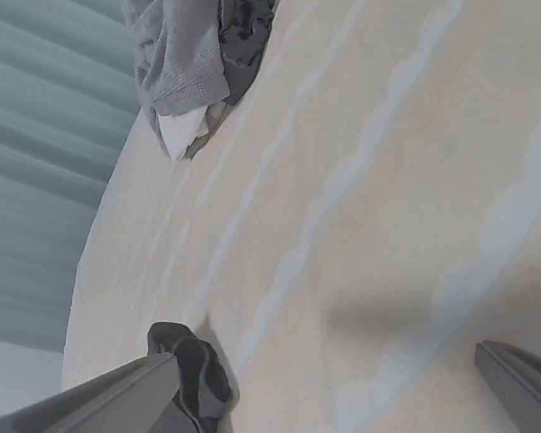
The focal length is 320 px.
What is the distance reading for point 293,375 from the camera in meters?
0.142

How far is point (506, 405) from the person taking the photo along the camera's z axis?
6.4cm

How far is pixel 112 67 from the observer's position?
1346 mm

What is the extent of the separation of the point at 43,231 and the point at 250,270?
6.582 feet

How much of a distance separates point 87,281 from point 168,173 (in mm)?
779

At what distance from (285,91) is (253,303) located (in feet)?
0.479

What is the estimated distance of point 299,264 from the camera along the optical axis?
0.526 feet

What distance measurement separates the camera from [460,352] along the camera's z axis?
0.084 metres

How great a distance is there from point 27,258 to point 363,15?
2.267 m

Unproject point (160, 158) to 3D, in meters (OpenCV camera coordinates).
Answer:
(-0.179, -0.092, 0.518)

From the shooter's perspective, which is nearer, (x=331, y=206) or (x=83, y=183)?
(x=331, y=206)

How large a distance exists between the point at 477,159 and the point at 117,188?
996mm

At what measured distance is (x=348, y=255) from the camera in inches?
5.31

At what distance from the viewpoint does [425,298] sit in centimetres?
10.0

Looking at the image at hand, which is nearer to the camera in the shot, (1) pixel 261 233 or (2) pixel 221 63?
(1) pixel 261 233

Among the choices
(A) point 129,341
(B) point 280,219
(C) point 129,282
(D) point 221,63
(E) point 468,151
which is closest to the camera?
(E) point 468,151

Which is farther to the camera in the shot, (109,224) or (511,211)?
(109,224)

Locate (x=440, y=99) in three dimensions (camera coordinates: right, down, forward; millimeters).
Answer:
(67, -47, 114)

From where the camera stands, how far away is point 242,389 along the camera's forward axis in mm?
171

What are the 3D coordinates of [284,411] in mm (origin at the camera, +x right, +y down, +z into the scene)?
(5, 91, 140)

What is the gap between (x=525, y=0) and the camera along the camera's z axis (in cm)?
8.7

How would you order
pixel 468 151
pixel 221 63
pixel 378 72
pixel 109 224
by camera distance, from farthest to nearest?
pixel 109 224 > pixel 221 63 > pixel 378 72 > pixel 468 151
